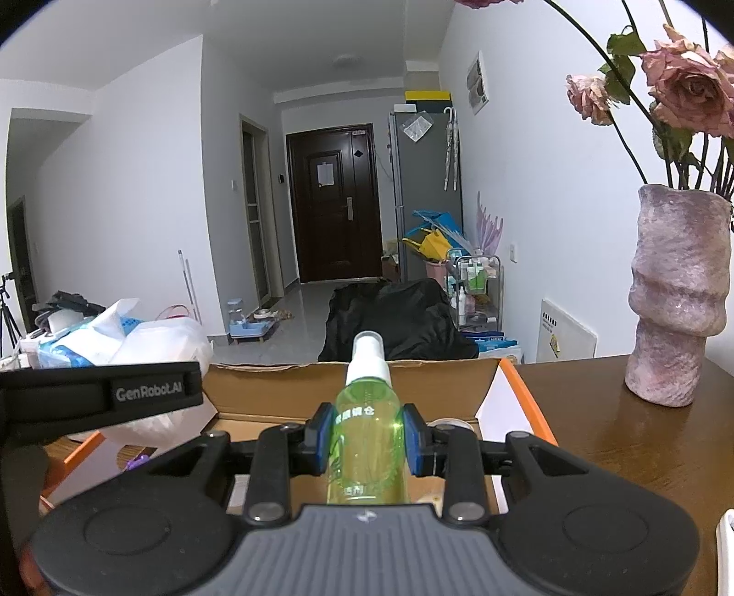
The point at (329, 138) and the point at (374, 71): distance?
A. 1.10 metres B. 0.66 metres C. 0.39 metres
A

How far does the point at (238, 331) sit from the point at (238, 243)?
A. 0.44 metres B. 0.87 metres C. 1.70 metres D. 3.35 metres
B

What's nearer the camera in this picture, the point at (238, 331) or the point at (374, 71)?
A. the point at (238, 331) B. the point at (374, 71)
A

